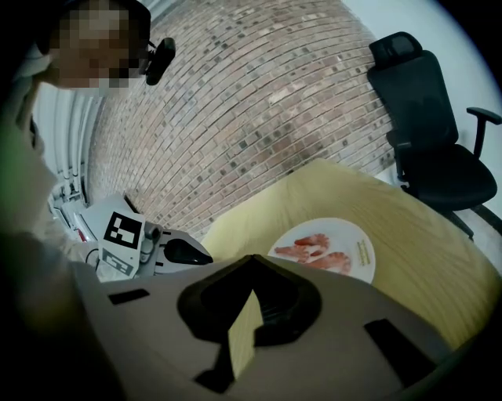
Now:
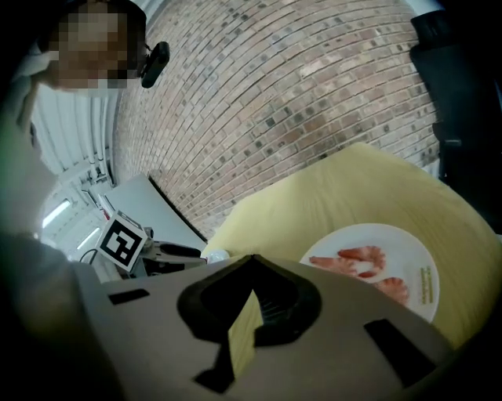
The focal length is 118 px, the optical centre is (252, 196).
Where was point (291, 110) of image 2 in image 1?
[261, 133]
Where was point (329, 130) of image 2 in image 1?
[293, 149]
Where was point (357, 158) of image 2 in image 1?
[314, 172]
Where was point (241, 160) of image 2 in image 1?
[218, 179]
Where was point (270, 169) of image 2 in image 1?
[244, 186]
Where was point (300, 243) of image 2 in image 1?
[268, 241]
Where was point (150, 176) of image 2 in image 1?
[126, 196]
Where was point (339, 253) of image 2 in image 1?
[295, 242]
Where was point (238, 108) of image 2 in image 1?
[214, 131]
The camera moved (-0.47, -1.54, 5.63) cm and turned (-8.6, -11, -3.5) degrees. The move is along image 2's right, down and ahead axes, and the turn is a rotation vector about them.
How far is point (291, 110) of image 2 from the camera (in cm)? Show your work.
In image 1: (261, 133)
Lens distortion: too large to triangulate
Depth ≈ 48.8 cm
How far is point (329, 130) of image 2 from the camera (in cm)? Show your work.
In image 1: (293, 149)
Lens distortion: too large to triangulate
Depth ≈ 47.9 cm
